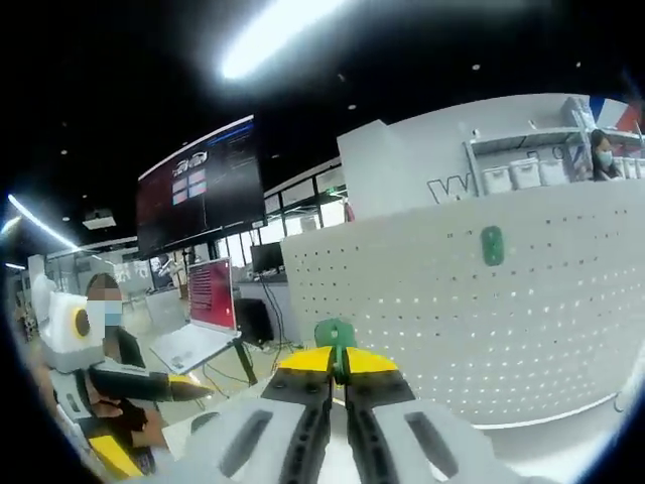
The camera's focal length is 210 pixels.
(1) Give me the depth of the spot at pixel (265, 147).
1: 6.08 m
2: 2.92 m
Solution: 2
(2) Nearer to camera: the spot at pixel (333, 91), or the spot at pixel (464, 249)?
1: the spot at pixel (333, 91)
2: the spot at pixel (464, 249)
Solution: 2
(3) Check whether the spot at pixel (160, 316) lies at a greater depth than the spot at pixel (491, 281).
1: Yes
2: No
Solution: 1
(4) is the spot at pixel (274, 285) more distant from the lens than the spot at pixel (365, 299)
1: No
2: Yes
Solution: 2
(5) How far does the spot at pixel (333, 91) sit from the spot at pixel (365, 299)?
1: 2.43 m
2: 0.50 m
3: 5.35 m
4: 1.11 m
Solution: 1
